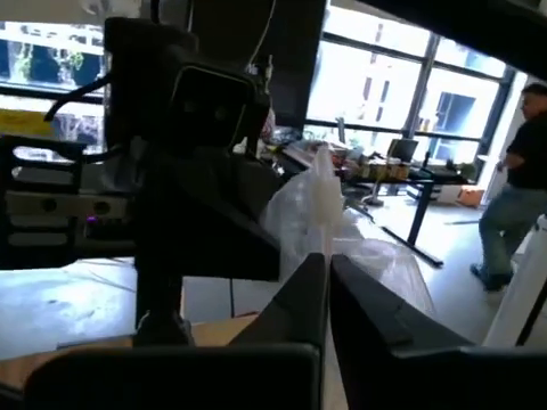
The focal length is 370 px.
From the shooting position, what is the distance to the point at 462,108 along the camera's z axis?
13.357ft

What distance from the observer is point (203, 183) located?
17.1cm

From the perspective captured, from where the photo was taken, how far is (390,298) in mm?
73

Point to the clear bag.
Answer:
[321,194]

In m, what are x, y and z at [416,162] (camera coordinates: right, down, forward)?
(1.118, -0.333, 2.806)

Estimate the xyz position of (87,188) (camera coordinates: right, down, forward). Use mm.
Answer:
(-86, -8, 174)

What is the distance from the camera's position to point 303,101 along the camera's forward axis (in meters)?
3.490

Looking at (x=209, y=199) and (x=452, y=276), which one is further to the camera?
(x=452, y=276)

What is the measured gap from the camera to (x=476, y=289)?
266.3 centimetres

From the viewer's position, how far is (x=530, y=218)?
2440 mm

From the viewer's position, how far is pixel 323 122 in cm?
367.5

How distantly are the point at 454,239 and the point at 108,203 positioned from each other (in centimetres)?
377.3

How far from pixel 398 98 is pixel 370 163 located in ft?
6.237

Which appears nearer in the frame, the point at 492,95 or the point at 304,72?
the point at 304,72

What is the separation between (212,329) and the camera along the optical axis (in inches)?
33.33

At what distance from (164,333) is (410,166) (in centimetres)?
228.7

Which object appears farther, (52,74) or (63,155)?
(52,74)

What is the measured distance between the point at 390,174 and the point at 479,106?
2543 mm
